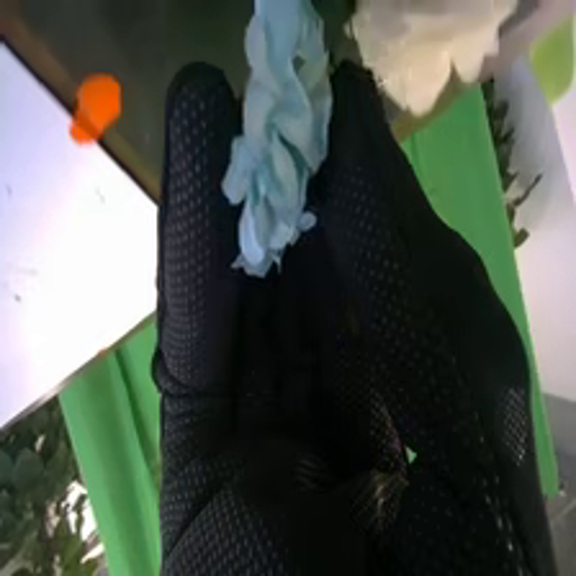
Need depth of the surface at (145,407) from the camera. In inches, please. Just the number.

49.9

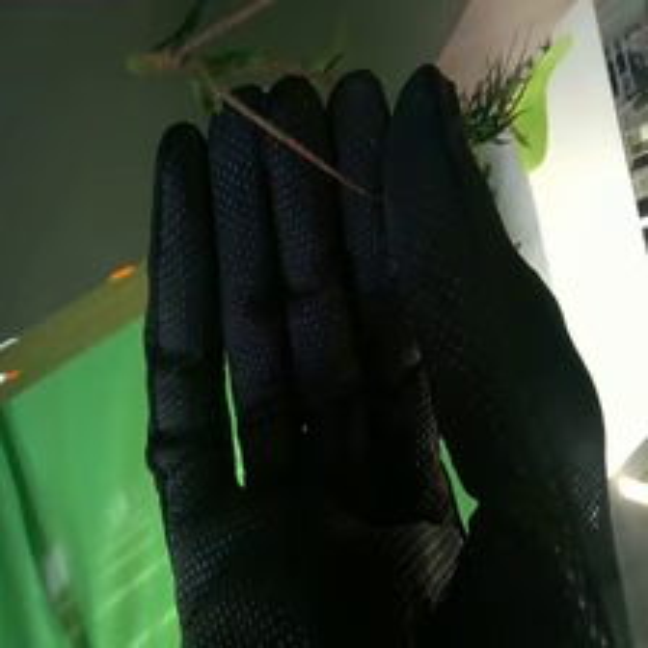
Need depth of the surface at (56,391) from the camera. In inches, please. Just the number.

43.2

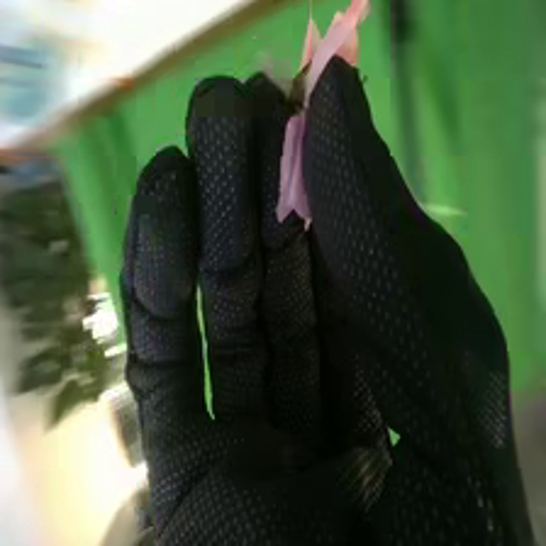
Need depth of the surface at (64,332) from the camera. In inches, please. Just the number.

102.2

